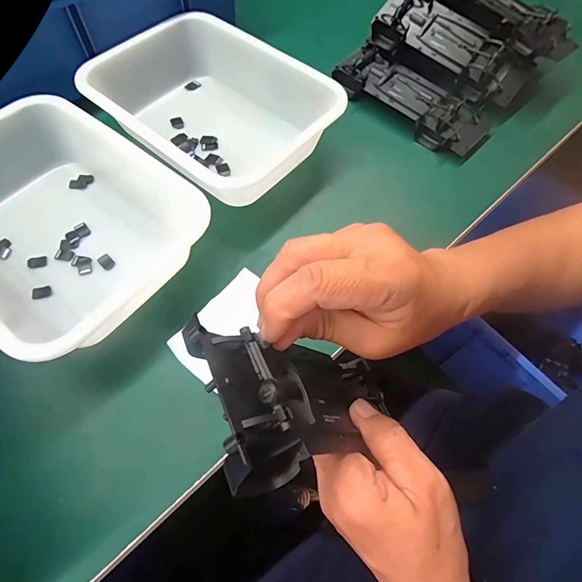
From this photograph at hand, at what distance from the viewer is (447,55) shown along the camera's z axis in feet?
1.504

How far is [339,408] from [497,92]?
0.436 m

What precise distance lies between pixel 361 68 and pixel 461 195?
7.99 inches

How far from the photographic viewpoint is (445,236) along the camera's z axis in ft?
1.336

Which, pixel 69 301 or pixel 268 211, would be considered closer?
pixel 69 301

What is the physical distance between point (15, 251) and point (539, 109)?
63.4 cm

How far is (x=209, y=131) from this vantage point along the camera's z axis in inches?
17.24

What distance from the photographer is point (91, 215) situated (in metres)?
0.377

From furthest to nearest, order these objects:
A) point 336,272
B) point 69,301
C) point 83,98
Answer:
point 83,98, point 69,301, point 336,272

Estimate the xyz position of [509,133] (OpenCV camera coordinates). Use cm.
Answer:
(26.2, -18.8, 45.3)

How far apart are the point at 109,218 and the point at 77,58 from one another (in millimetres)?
187

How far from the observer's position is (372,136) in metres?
0.443

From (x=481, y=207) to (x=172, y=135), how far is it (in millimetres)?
357

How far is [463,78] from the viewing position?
0.459 metres

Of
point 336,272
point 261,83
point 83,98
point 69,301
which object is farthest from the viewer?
point 261,83

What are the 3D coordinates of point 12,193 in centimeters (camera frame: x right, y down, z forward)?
(-28.5, -10.0, 38.3)

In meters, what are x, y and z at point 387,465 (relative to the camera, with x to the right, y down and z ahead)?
(0.053, 0.096, 0.206)

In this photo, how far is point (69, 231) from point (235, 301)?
0.184 metres

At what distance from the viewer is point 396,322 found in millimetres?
186

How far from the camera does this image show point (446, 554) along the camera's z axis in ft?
0.616

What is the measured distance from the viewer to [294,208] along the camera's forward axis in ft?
1.287

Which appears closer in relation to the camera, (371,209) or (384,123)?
(371,209)
